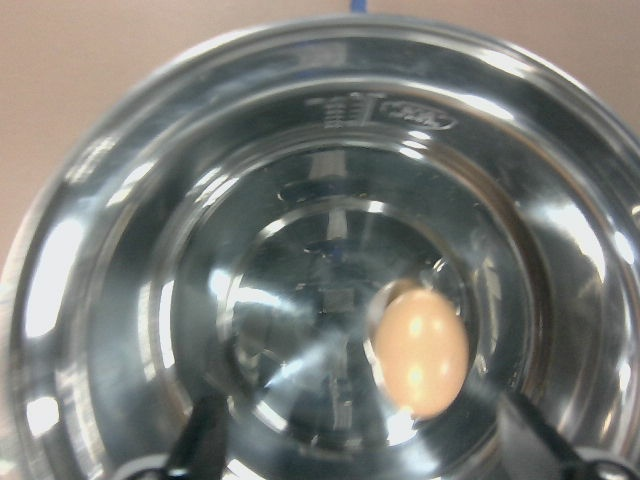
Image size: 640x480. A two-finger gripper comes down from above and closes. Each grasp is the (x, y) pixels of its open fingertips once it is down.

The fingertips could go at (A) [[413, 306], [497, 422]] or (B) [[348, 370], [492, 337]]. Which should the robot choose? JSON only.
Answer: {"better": "B", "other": "finger_hits_object"}

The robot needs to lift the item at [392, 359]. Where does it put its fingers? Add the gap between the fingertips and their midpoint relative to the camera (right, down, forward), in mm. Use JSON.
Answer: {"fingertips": [[354, 328], [475, 359]], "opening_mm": 65, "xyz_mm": [48, 53, 241]}

